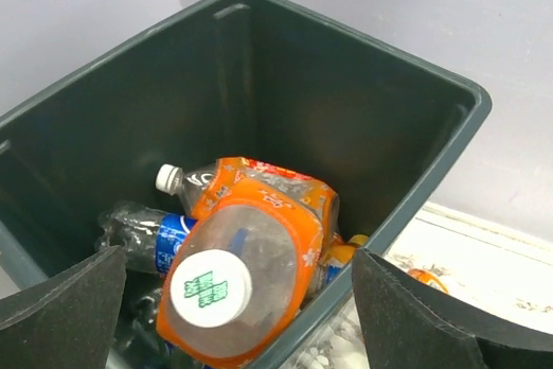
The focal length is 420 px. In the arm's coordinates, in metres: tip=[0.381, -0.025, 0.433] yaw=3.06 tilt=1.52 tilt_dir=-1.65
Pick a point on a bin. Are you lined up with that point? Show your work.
Bin: pixel (247, 73)
Going straight down, the gripper lands at: (239, 280)
Gap right in the picture ≈ -0.003 m
Gap up in the picture ≈ 0.323 m
Picture right, in the arm's axes = (cos(yaw), sin(yaw)) = (cos(3.06), sin(3.06)) = (-0.997, 0.082)
Picture up, in the arm's axes = (-sin(yaw), cos(yaw)) = (-0.082, -0.997)
Move = gap right × picture right + gap up × picture up = -0.003 × (-0.997, 0.082) + 0.323 × (-0.082, -0.997) = (-0.023, -0.322) m
Goal = tip + move = (0.381, -0.025) + (-0.023, -0.322) = (0.358, -0.347) m
Length of the move = √((-0.023)² + (-0.322)²) = 0.323 m
Lined up (within 0.02 m)? 0.323 ≥ 0.02, so no
